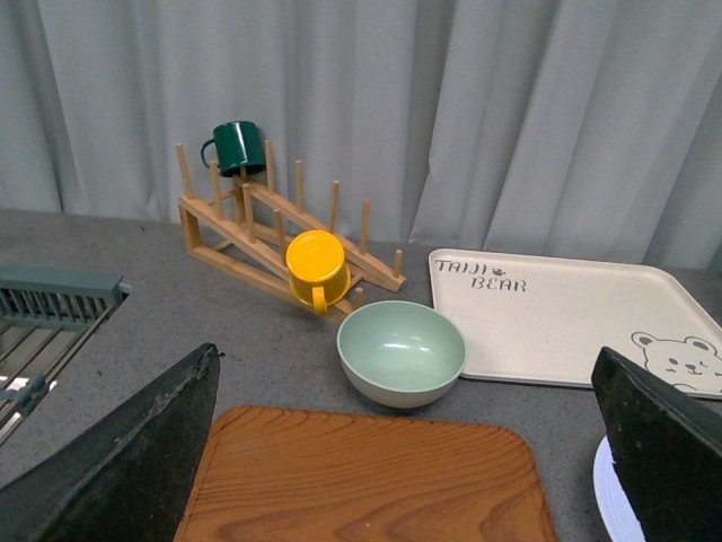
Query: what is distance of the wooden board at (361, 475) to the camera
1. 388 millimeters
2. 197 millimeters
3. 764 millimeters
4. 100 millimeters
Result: 1.
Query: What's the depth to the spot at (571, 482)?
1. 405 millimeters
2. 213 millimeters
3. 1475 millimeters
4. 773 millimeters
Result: 1.
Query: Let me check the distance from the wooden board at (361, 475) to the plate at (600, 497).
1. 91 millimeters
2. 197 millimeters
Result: 2.
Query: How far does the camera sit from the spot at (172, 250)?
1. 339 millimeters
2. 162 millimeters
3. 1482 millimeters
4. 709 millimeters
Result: 4.
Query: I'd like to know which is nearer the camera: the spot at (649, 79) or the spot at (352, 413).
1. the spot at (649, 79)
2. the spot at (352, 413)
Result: 2.
